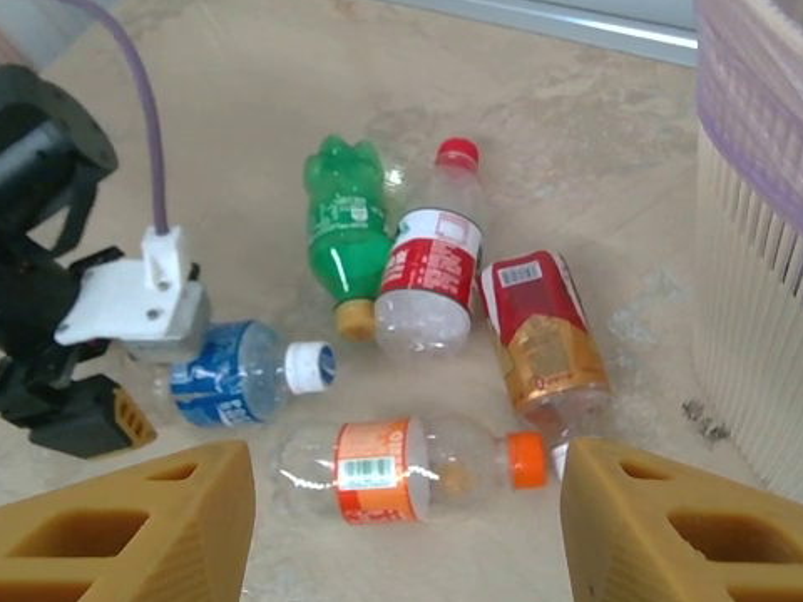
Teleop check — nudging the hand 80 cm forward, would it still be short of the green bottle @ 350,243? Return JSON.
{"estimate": false}

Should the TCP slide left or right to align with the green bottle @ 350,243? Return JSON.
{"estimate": "left"}

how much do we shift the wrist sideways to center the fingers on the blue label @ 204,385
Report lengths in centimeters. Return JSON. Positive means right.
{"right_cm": -12.1}

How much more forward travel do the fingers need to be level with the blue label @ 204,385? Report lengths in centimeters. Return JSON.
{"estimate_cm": 23.5}

